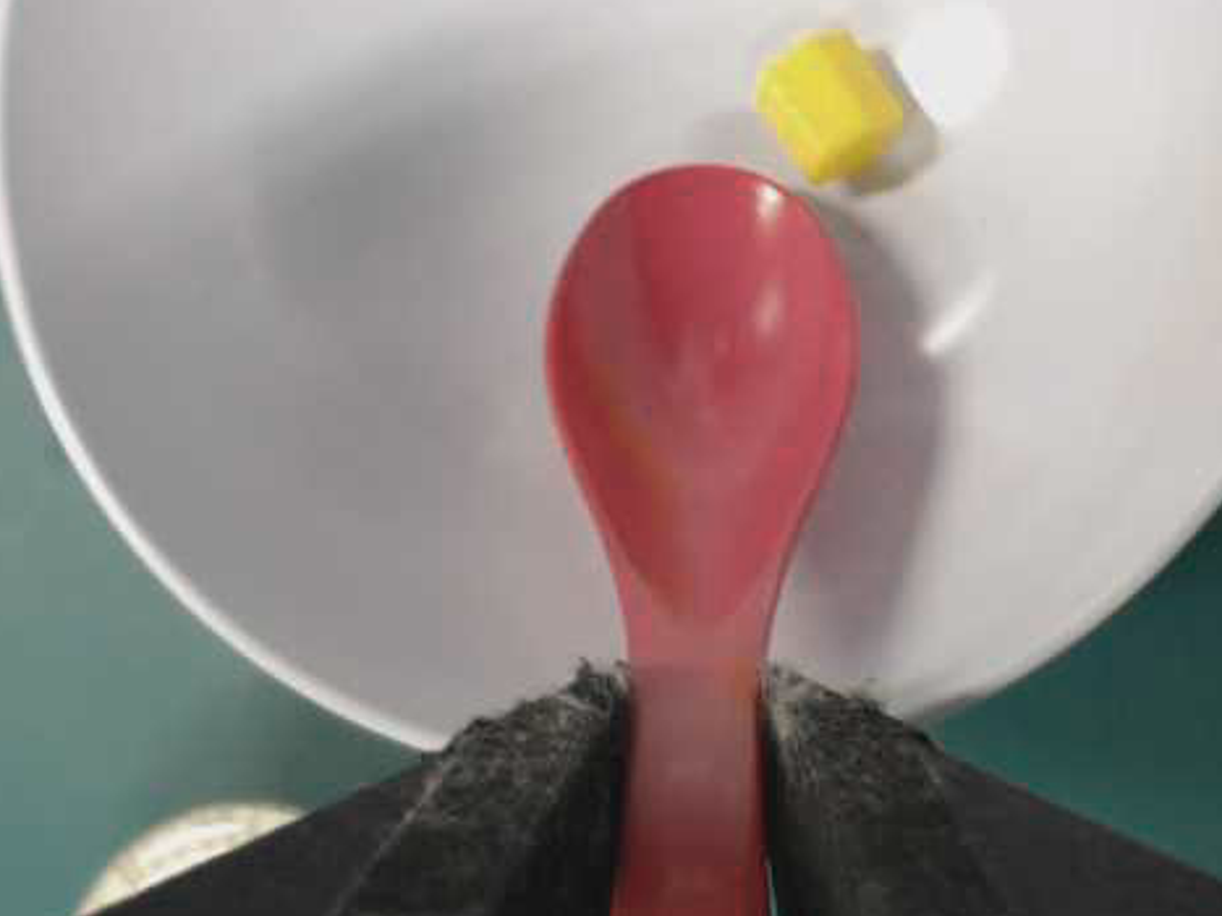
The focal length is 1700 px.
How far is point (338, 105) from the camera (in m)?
0.21
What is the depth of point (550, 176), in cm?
22.1
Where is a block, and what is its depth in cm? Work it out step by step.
Position in the image: (833, 105)
Opposite edges: (787, 48), (872, 161)
Size in pixels = √((872 − 787)² + (161 − 48)²) = 141 px
Real size ≈ 1.7 cm
Distance from the camera = focal length × real size ÷ size in pixels = 1700 × 1.7 ÷ 141 = 20.5 cm
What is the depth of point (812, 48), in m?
0.20
